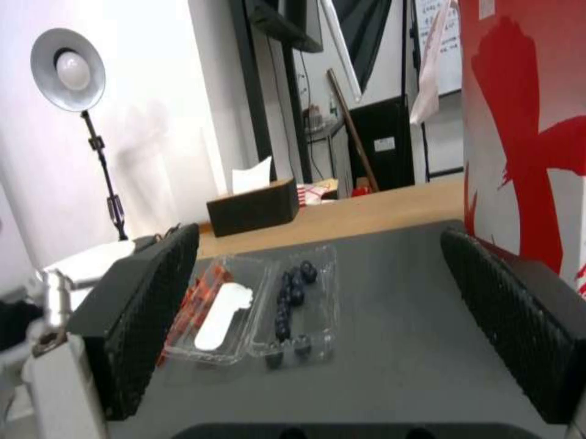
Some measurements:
Prompt: What distance separates point column 49, row 205 from the camera? Report lengths in cm.
Response: 110.0

Prompt: Estimate the camera's range to point column 555, row 285. Report lengths in cm.
Response: 8.1

Prompt: Quick one: depth of point column 191, row 329? Report lengths in cm.
Response: 41.7

